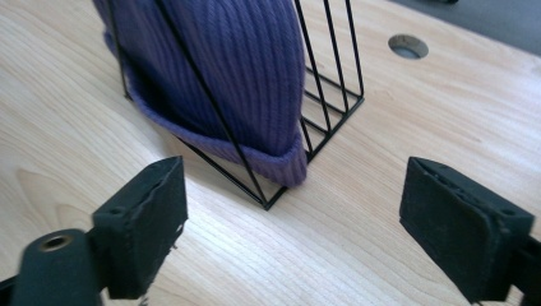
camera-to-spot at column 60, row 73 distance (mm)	302
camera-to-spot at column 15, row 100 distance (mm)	279
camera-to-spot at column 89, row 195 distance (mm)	226
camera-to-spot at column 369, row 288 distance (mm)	194
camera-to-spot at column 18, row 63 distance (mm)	308
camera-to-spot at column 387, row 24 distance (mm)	368
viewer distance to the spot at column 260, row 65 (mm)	148
